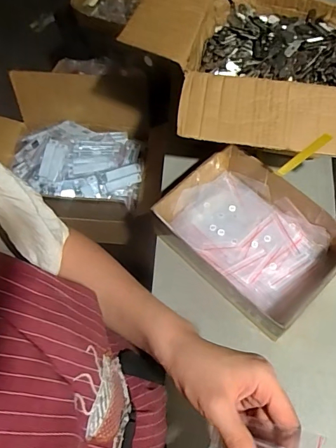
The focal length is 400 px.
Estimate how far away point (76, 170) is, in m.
0.832
